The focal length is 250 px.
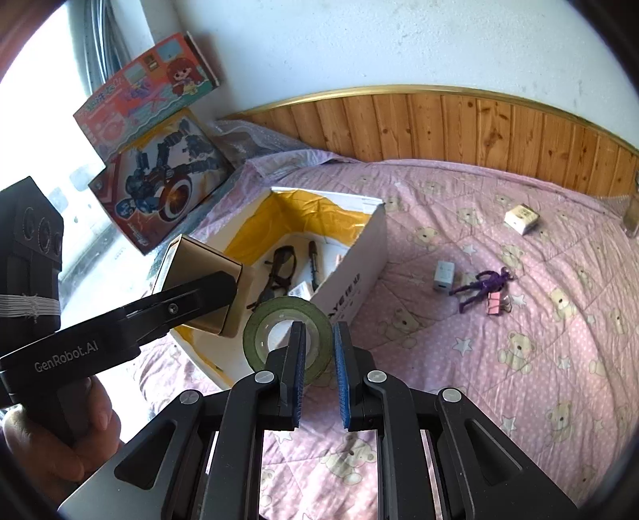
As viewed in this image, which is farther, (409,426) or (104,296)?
(104,296)

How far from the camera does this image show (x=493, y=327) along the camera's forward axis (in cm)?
27.0

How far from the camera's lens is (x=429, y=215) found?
44.9 centimetres

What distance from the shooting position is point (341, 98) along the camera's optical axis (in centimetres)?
57.7

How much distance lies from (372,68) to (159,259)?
2.523ft

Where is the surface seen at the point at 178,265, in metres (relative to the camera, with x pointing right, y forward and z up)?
(-0.071, 0.114, 0.000)

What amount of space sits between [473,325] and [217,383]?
324mm

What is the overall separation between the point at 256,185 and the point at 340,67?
0.448 metres

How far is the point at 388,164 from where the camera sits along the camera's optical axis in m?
0.648

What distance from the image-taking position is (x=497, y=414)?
0.192 m

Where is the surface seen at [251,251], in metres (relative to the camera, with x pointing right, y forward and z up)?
(-0.122, 0.450, 0.027)

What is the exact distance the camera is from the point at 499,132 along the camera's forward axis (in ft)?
1.363

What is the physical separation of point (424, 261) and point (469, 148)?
1.259ft

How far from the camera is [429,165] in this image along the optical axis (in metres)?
0.588

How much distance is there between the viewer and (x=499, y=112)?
37.9cm

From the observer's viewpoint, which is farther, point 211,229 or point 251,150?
point 251,150

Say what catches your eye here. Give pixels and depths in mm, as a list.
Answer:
- white charger (444,276): 333 mm

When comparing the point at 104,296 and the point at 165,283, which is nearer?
the point at 165,283
